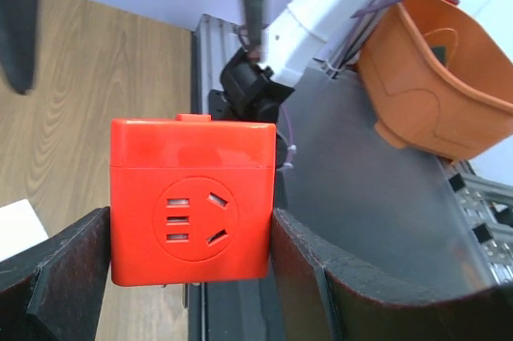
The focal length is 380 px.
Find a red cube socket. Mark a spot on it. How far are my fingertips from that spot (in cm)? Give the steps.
Where the fingertips would meet: pixel (191, 215), depth ≈ 14.9 cm
Red cube socket: pixel (194, 176), depth ≈ 13.0 cm
Ahead = object depth - fingertip depth = 13.0 - 14.9 = -1.9 cm
Right of the fingertips ≈ 0.2 cm
Down from the fingertips ≈ -1.6 cm
Straight-line distance = sqrt(ahead^2 + right^2 + down^2) = sqrt((-1.9)^2 + 0.2^2 + (-1.6)^2) = 2.5 cm
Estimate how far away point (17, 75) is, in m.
0.136
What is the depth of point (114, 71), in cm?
58.7
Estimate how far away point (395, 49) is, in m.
0.708
